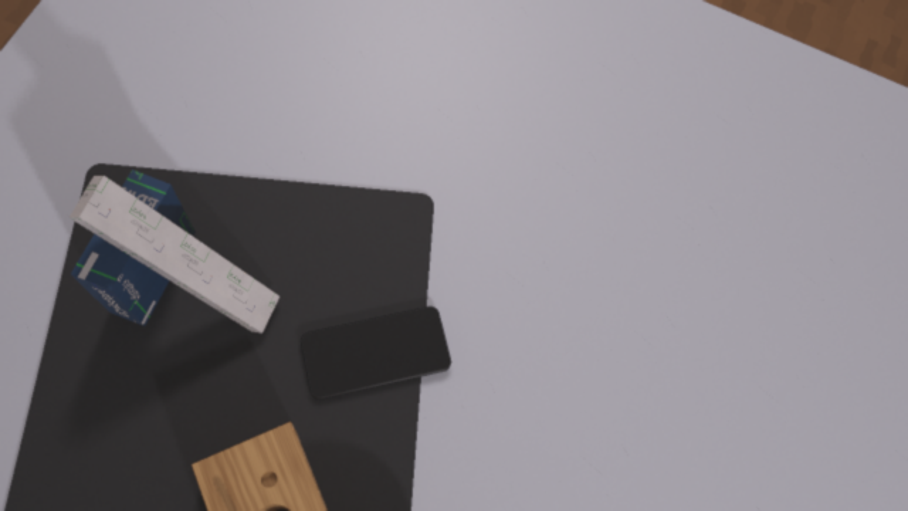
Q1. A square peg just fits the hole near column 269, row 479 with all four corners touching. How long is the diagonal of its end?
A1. about 1.5 centimeters

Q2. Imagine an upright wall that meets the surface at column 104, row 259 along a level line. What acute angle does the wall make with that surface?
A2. about 90°

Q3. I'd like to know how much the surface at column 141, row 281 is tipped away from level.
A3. about 90°

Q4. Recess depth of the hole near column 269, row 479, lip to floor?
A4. about 0.6 centimeters

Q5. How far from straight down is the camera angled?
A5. about 21°

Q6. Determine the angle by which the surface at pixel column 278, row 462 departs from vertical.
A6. about 90°

